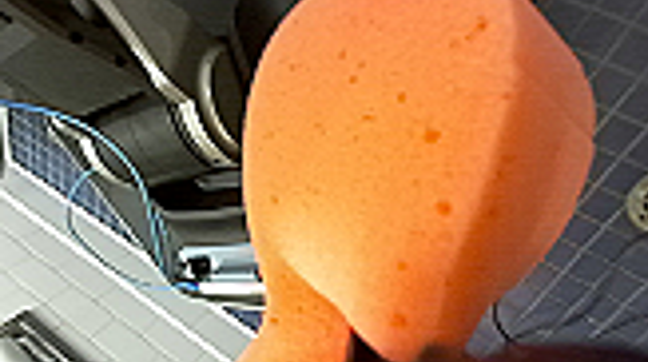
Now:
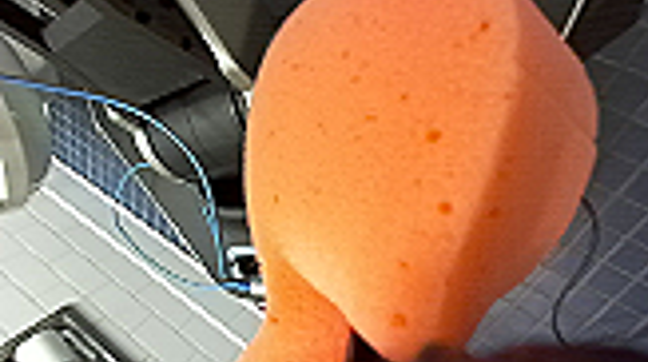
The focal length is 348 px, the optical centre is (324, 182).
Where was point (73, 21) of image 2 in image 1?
[9, 39]
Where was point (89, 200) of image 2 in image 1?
[49, 205]
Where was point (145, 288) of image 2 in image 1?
[107, 293]
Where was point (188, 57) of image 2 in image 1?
[123, 73]
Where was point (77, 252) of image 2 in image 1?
[36, 258]
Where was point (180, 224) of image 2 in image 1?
[132, 225]
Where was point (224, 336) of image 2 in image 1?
[189, 340]
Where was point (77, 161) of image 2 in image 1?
[37, 165]
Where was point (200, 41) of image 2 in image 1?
[133, 58]
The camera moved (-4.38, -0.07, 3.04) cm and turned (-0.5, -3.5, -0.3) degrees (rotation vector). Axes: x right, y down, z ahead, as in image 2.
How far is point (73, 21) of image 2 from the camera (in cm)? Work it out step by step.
Same point in image 1: (9, 39)
Lens distortion: small
With the camera's turn undone = (9, 39) rotated by (0.5, 3.5, 0.3) degrees = (45, 41)
Shift in x = 45 - 73 = -28 px
Pixels from centre = 45 - 324 = -279 px
Depth = (focal length * move right - pixels from centre * move ahead) / shift = (348 * (-4.38) - (-279) * 3.04) / (-28) = (-1524.24 - (-848.16)) / (-28) = -676.08 / (-28) = 24.1 cm
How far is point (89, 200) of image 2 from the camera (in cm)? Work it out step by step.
Same point in image 1: (49, 205)
Lens distortion: small
With the camera's turn undone = (49, 205) rotated by (0.5, 3.5, 0.3) degrees = (82, 200)
Shift in x = 82 - 89 = -7 px, too small to triangulate
Depth: about 114.9 cm
